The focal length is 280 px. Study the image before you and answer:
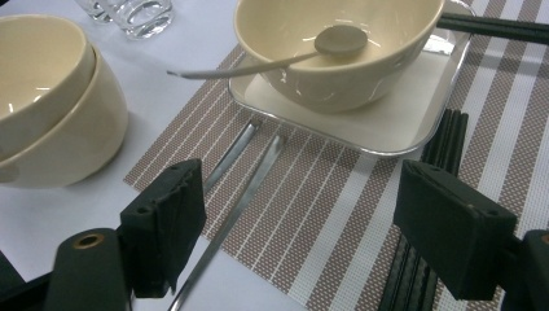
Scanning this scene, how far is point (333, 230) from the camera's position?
168 millimetres

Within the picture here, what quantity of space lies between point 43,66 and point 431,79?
0.30 meters

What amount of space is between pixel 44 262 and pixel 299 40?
246mm

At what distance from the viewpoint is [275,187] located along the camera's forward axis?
18.9 centimetres

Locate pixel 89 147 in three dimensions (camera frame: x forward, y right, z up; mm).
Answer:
(192, -126, 6)

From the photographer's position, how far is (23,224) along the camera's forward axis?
21.6cm

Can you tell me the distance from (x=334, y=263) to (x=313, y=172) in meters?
0.06

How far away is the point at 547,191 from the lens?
0.15 metres

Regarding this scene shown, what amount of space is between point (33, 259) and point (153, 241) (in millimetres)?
204

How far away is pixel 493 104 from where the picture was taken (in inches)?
7.34

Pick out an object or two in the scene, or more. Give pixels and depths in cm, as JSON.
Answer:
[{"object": "chopsticks", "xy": [414, 274], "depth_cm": 14.6}]

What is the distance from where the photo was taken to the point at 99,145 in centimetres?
20.0

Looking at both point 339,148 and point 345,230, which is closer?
point 345,230

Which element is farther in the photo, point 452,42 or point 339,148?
point 452,42

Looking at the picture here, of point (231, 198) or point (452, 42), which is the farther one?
point (452, 42)

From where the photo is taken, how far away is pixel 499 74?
0.20 m

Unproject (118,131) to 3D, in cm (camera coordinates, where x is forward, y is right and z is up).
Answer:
(21.6, -12.0, 1.9)

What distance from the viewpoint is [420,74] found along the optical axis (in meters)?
0.21
